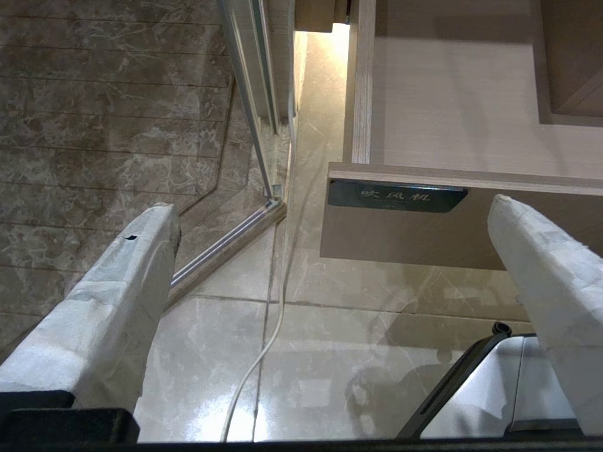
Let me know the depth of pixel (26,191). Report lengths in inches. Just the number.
28.5
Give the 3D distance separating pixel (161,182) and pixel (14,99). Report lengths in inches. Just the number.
13.9
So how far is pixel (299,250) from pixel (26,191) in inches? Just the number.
19.8
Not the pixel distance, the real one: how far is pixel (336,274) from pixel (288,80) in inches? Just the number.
12.9
